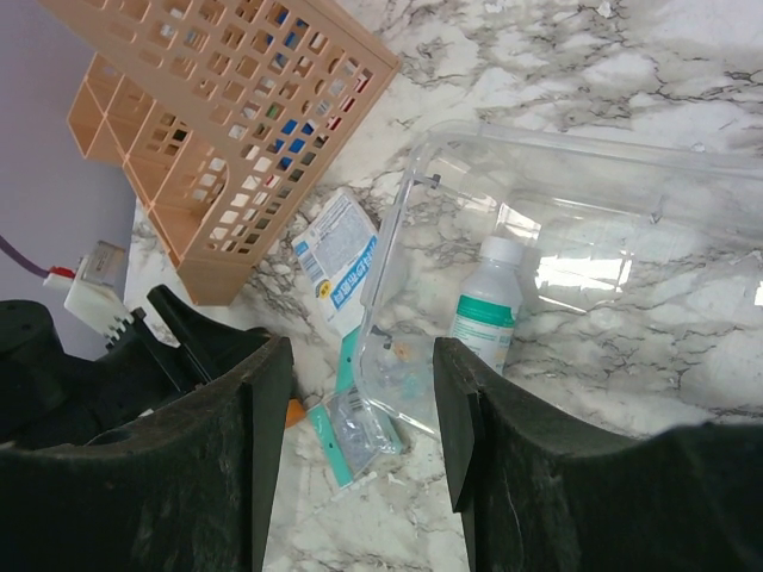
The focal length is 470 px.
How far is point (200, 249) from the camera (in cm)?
44.3
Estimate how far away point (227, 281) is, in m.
0.50
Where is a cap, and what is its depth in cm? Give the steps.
Location: (498, 249)
Endpoints: (482, 245), (522, 254)
Apparent size = √((522 - 482)² + (254 - 245)²) = 41 px
Actual size ≈ 2.7 cm
Distance from the camera = focal length × actual size / apparent size = 470 × 2.7 / 41 = 31.0 cm
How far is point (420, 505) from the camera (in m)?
0.39
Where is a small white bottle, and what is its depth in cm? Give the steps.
Location: (491, 297)
Endpoints: (460, 294), (517, 310)
Apparent size = √((517 - 460)² + (310 - 294)²) = 59 px
Actual size ≈ 4.0 cm
Distance from the camera = focal length × actual size / apparent size = 470 × 4.0 / 59 = 31.9 cm
